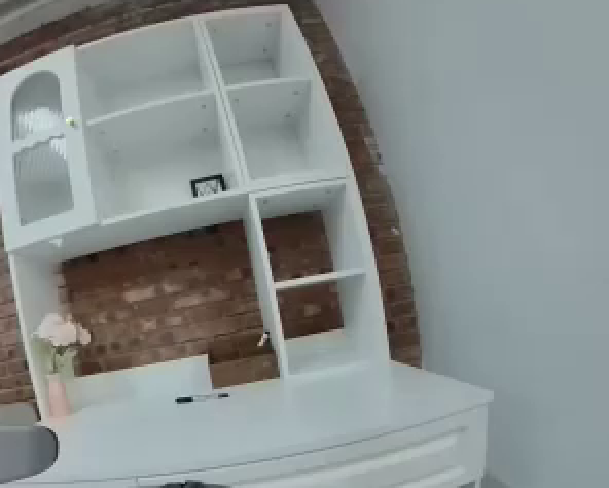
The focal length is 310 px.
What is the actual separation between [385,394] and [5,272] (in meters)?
1.365

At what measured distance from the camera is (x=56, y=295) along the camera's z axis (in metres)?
0.840

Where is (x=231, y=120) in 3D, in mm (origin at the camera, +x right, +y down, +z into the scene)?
(-186, -354, 880)

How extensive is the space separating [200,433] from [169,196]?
2.658 feet

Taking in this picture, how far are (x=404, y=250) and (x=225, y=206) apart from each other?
0.741m

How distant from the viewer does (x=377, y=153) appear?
1.353 metres

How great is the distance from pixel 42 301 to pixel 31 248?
0.636 feet

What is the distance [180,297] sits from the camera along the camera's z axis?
102.3 centimetres

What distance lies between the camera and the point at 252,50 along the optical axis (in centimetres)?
117.8

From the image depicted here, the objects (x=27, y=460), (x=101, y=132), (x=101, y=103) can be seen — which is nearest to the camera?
(x=27, y=460)

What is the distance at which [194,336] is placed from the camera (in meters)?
1.007

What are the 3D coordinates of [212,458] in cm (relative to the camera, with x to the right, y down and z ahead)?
(-11.6, 31.1, 37.3)

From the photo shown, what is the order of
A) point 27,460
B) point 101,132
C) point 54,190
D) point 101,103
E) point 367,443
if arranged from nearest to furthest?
point 27,460
point 367,443
point 54,190
point 101,132
point 101,103

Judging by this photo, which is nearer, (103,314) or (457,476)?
(457,476)

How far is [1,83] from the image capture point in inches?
28.52

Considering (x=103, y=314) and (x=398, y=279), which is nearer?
(x=103, y=314)

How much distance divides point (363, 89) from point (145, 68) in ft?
2.790

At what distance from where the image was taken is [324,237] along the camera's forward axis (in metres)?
1.202

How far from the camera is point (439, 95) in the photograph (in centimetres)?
97.2

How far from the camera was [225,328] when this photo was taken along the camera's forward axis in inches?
41.11

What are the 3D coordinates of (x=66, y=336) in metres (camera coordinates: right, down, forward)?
(-0.606, 0.219, 0.622)

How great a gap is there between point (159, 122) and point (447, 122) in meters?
0.852

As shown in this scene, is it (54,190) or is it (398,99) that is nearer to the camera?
(54,190)
